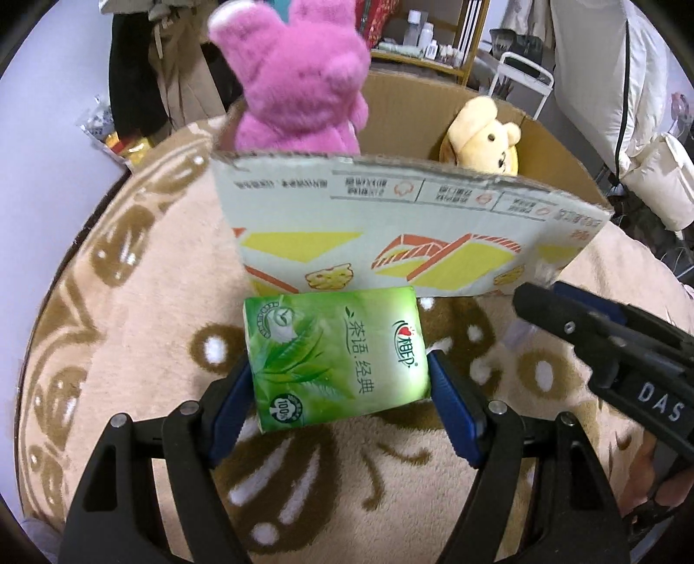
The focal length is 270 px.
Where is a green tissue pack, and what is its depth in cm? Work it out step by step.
Position in the image: (336, 356)
Edge pixels: (327, 292), (348, 417)
Size in pixels = sqrt((348 - 327)^2 + (417 - 292)^2) = 127 px
Actual size: about 4.9 cm
Depth = focal length * actual size / size in pixels = 270 * 4.9 / 127 = 10.4 cm
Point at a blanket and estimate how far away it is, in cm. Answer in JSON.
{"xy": [130, 347], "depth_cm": 15.4}
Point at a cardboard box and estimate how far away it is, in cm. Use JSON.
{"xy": [391, 226], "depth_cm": 11.9}
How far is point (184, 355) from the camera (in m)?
0.15
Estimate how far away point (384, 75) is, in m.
0.17
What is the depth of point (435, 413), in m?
0.16
